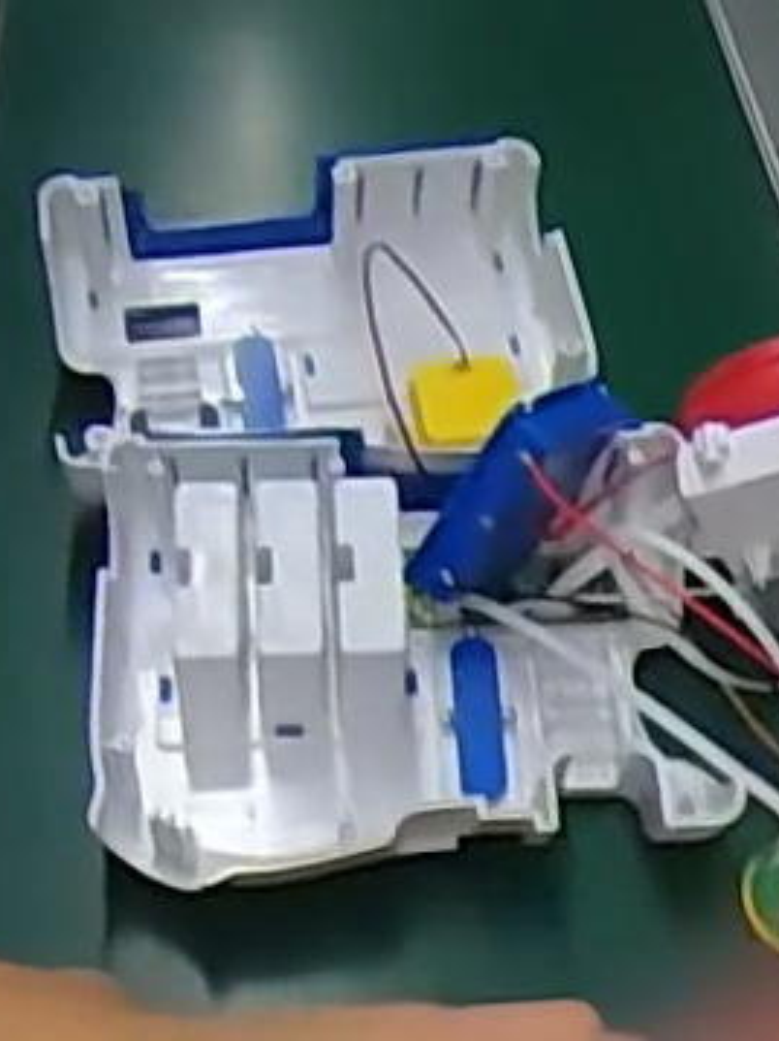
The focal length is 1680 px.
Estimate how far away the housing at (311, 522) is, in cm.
55.8
